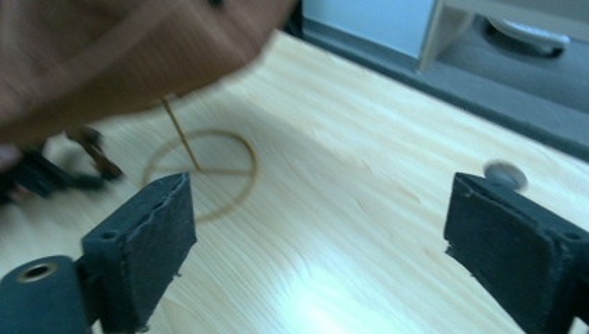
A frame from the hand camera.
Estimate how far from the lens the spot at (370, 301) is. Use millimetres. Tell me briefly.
The spot at (370, 301) is at a depth of 297 mm.
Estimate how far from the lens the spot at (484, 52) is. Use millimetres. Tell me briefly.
The spot at (484, 52) is at a depth of 1668 mm.
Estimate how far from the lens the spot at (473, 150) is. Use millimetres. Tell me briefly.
The spot at (473, 150) is at a depth of 401 mm.
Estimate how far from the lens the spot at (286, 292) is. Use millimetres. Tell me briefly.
The spot at (286, 292) is at a depth of 307 mm.
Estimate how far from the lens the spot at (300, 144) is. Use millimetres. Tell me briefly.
The spot at (300, 144) is at a depth of 429 mm.
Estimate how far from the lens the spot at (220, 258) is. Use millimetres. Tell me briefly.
The spot at (220, 258) is at a depth of 332 mm.
